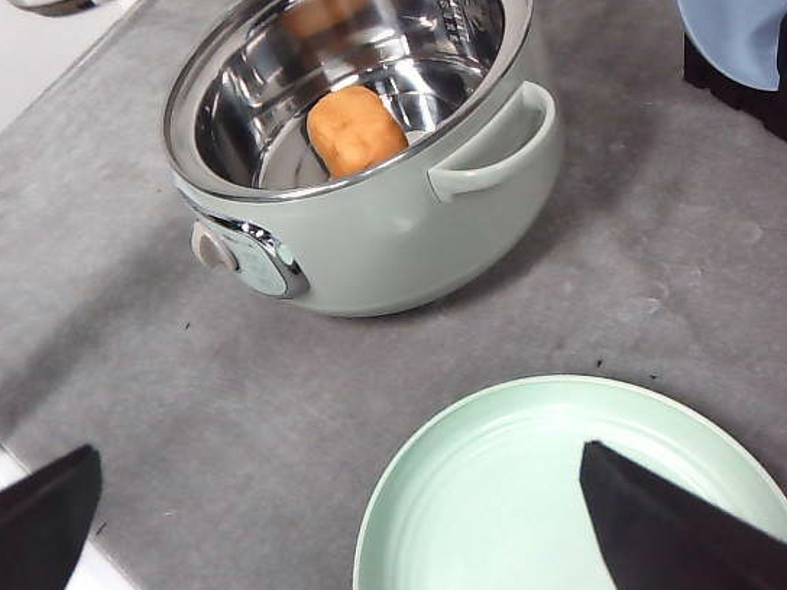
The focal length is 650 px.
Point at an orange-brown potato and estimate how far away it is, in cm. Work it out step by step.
Position in the image: (352, 129)
Edges: (316, 151), (385, 109)
Span in pixels = √((385 − 316)² + (151 − 109)²) = 81 px
True span ≈ 5.3 cm
Distance = focal length × true span ÷ span in pixels = 650 × 5.3 ÷ 81 = 42.5 cm
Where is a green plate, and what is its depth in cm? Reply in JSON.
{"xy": [478, 561], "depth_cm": 32.8}
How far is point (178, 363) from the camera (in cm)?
49.0
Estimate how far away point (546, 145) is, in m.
0.323
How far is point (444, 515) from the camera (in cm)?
34.4
